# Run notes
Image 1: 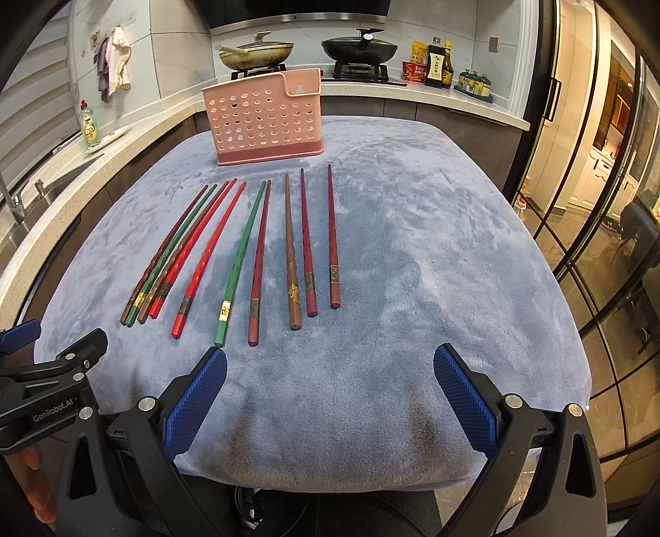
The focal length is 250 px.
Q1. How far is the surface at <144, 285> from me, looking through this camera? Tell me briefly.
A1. 21.2 cm or so.

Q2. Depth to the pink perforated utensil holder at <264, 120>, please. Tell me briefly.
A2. The depth is 32.7 cm.

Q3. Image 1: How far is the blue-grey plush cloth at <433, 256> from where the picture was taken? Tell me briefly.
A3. 22.8 cm from the camera.

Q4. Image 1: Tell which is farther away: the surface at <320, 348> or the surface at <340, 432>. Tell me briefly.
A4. the surface at <320, 348>

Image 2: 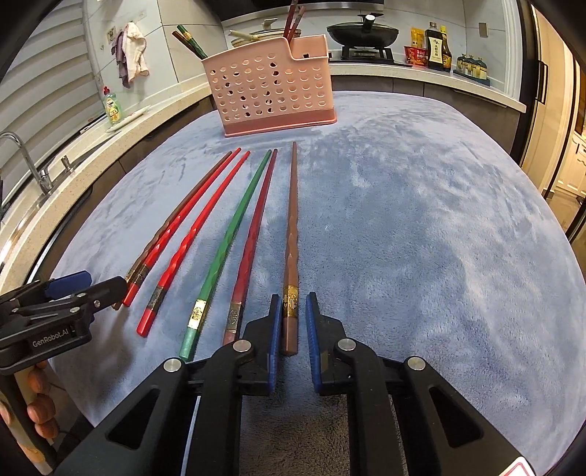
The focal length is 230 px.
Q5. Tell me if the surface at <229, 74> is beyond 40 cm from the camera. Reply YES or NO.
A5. NO

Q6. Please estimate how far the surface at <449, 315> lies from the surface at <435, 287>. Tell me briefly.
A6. About 1.9 cm, straight-line.

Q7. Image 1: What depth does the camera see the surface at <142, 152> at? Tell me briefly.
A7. Roughly 46.5 cm from the viewpoint.

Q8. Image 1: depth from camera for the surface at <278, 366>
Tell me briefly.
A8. Maybe 16.6 cm.

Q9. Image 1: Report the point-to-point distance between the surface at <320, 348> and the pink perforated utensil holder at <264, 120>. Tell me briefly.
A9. I'd say 34.0 cm.

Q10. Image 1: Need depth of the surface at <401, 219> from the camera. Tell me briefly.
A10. That's 26.4 cm.

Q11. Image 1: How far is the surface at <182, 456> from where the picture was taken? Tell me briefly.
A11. It's 11.9 cm away.

